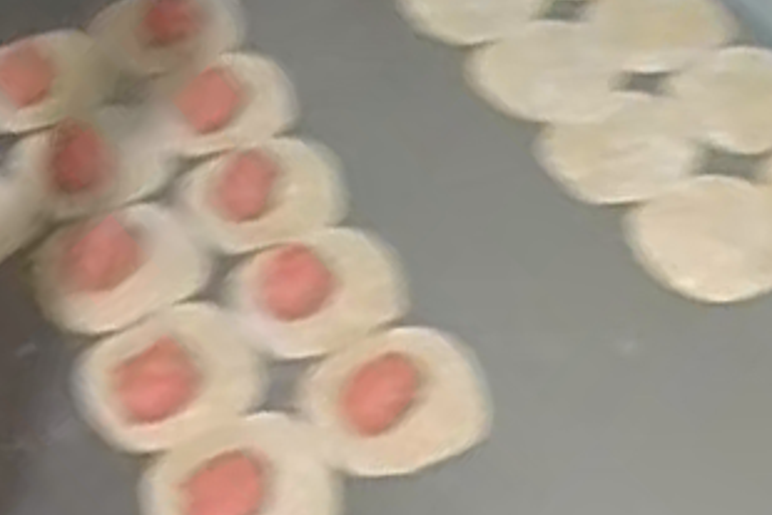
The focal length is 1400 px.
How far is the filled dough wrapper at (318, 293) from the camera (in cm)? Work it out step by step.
Edge pixels: (243, 327), (397, 256)
Physical size: about 8.5 cm
Size in the image = sqrt((397 - 243)^2 + (327 - 256)^2) = 170 px
Depth = focal length * physical size / size in the image = 1400 * 8.5 / 170 = 70.0 cm
